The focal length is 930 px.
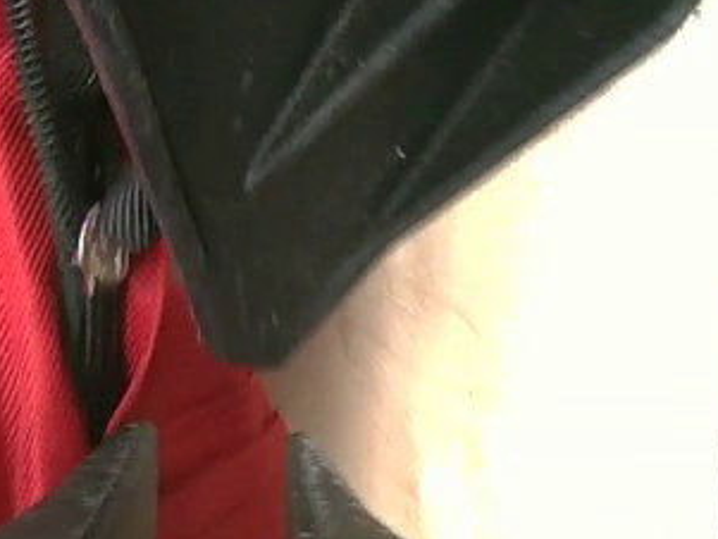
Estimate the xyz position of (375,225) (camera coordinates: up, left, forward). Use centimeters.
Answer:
(0.6, -0.2, 12.0)

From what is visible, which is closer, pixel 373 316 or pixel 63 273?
pixel 63 273

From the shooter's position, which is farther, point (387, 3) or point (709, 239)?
point (709, 239)

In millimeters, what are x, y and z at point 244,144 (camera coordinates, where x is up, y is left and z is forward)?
(14, 13, 102)

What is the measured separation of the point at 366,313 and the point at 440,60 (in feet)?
0.508

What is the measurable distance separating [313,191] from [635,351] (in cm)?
15.8

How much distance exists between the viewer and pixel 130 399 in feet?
0.451

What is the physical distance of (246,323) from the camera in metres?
0.124

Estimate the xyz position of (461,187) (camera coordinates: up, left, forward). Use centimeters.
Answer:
(1.0, -1.2, 11.5)

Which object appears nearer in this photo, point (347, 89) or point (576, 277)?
point (347, 89)

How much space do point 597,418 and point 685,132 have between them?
7.6 centimetres

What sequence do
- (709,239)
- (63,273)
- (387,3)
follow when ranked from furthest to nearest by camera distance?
(709,239), (63,273), (387,3)

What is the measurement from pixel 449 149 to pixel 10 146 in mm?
62

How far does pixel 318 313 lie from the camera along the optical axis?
5.02 inches

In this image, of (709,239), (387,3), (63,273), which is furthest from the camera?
(709,239)

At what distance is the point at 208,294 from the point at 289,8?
0.040 metres

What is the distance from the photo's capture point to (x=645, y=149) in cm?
24.6

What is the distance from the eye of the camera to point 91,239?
12.5cm

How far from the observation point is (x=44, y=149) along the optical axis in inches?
4.86

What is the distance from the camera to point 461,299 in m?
0.252

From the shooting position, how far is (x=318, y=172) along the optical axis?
0.109 meters

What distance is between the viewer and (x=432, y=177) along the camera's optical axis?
11.5 cm
